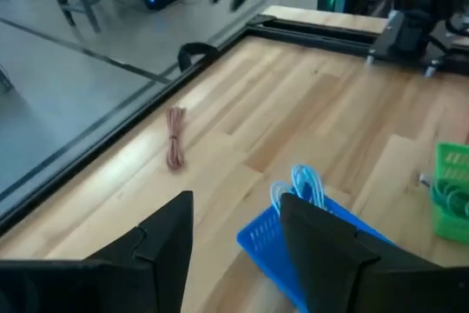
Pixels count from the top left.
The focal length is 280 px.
Prompt: need to line the fingers up with the green basket @ (460, 159), which way, left or right?
Response: Should be right.

Prompt: For the fingers to point straight at the blue basket @ (261, 240), how much horizontal and vertical travel is needed? Answer in centimetres. No need to be exact.
Response: You'd go 5 cm to the right and 16 cm down.

Prompt: Would a 20 cm advance of the TCP along its approach vector fall short of the green basket @ (460, 159)?
Response: Yes.

